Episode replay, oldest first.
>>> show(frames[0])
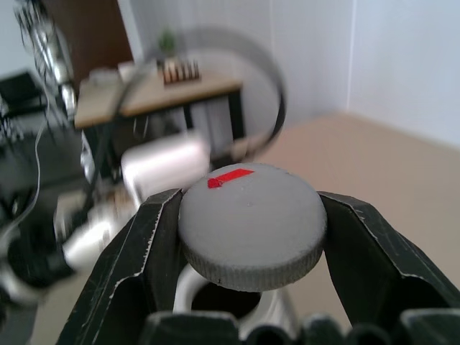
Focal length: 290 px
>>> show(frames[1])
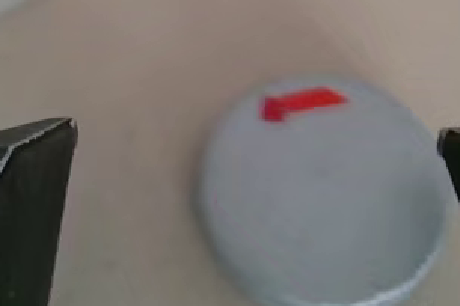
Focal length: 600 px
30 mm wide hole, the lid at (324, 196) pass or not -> no
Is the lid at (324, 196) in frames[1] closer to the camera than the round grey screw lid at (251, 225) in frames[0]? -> no
